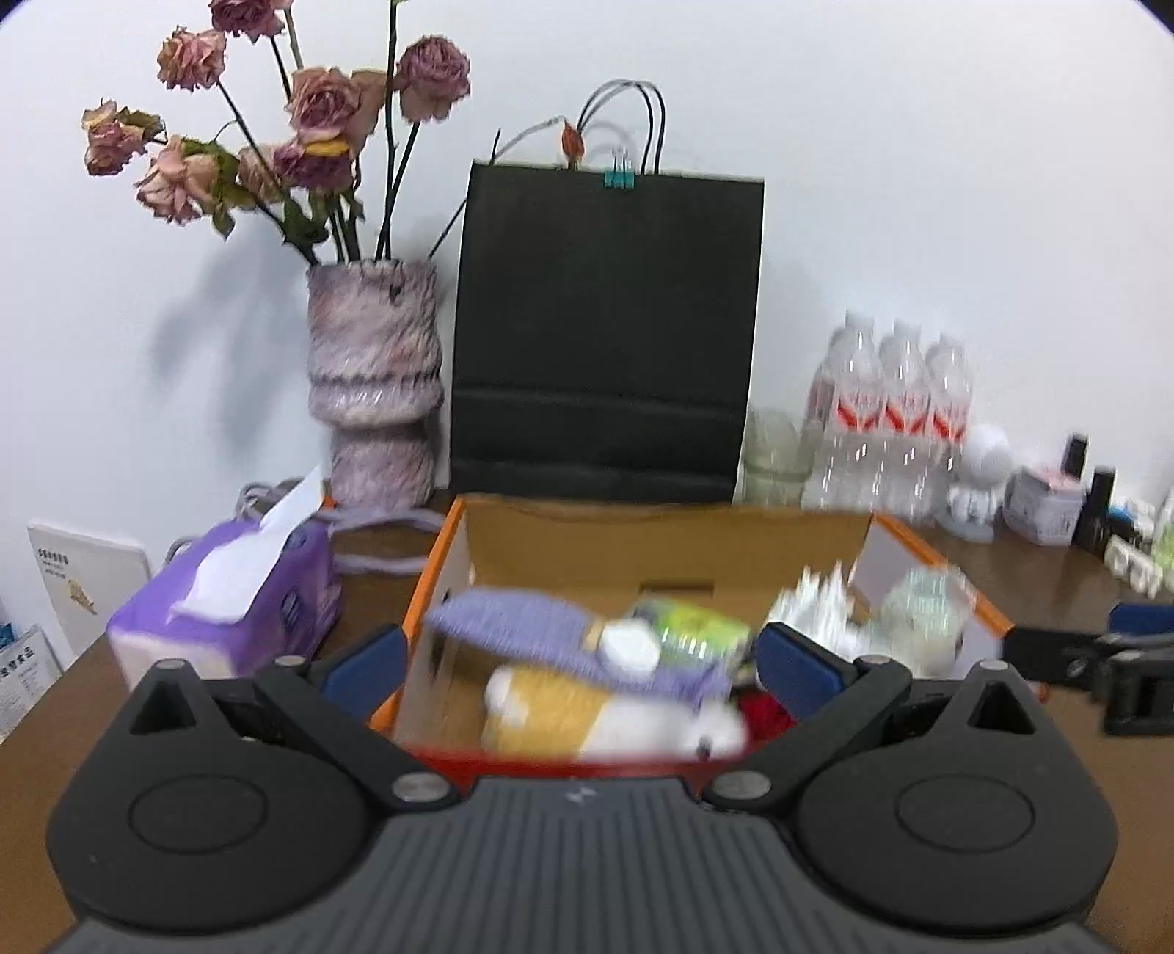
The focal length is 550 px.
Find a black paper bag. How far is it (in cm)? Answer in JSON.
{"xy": [601, 356], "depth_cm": 45.5}
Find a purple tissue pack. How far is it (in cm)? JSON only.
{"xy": [291, 614], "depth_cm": 28.4}
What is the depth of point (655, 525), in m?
0.397
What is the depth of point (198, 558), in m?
0.273
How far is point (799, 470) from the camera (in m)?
0.545
